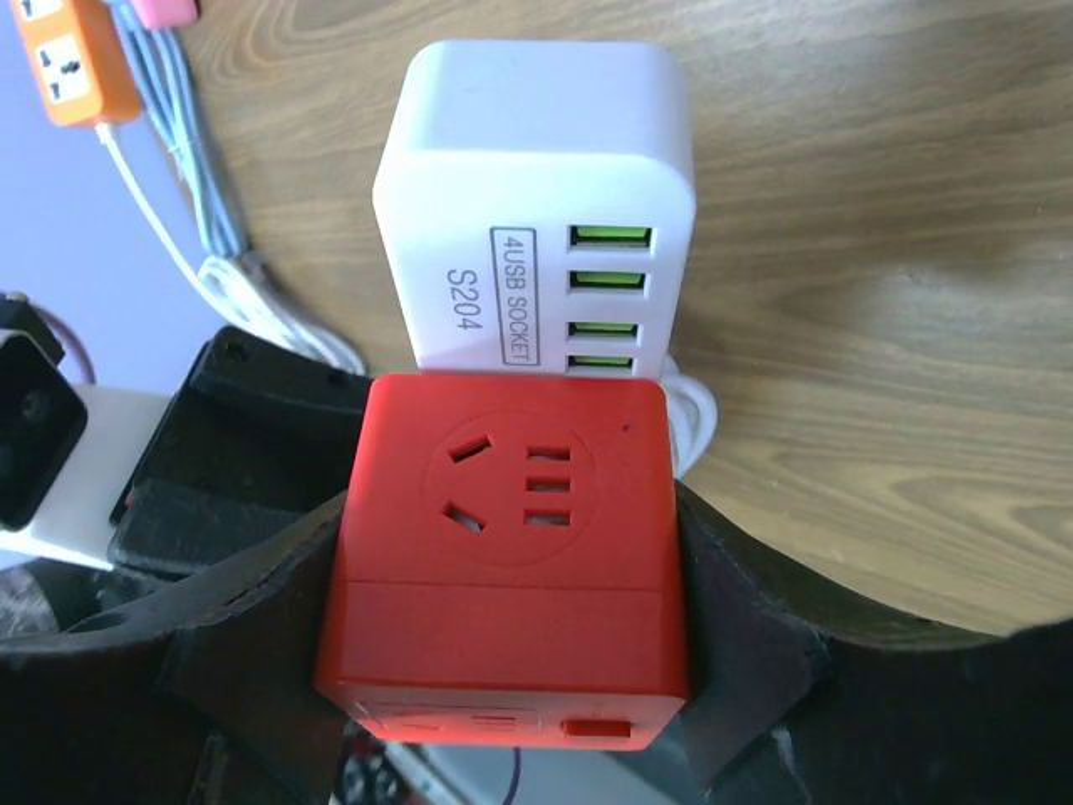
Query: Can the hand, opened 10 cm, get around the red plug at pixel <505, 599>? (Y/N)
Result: Y.
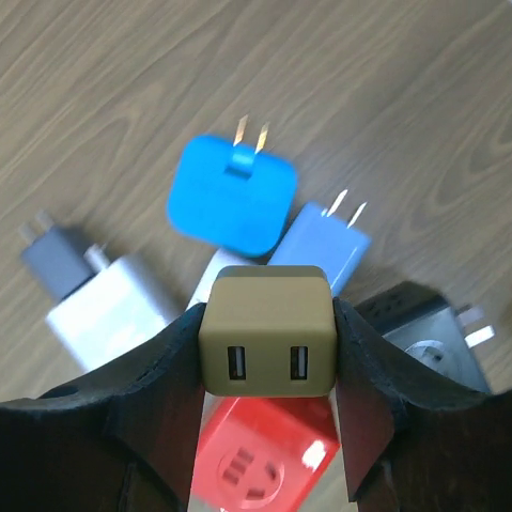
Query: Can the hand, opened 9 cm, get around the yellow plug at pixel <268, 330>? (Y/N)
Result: Y.
